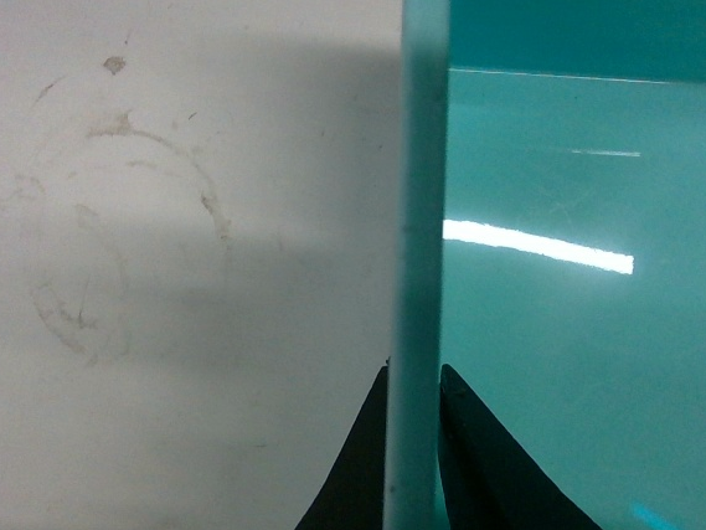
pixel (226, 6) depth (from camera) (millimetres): 161
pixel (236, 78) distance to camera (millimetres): 159
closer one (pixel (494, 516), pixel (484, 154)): pixel (494, 516)
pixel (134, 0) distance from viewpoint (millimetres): 161
